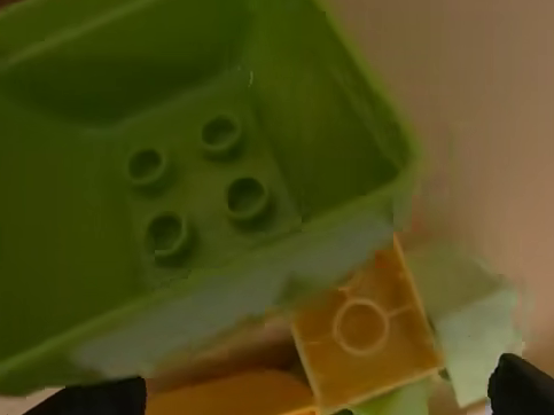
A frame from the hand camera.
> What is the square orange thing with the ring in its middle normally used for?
It looks like a toy building brick, which is normally snapped together with others to build things.
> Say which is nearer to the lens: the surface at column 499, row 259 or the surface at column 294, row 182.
The surface at column 294, row 182.
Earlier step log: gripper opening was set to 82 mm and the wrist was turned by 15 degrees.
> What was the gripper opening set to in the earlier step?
82 mm
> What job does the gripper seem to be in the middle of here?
It seems to be handling or sorting toy building pieces around a container.
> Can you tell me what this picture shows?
It is a dim, slightly blurry close-up of a green open-topped container with four round studs inside, next to orange and pale green toy-like blocks, with dark gripper tips at the lower edges.
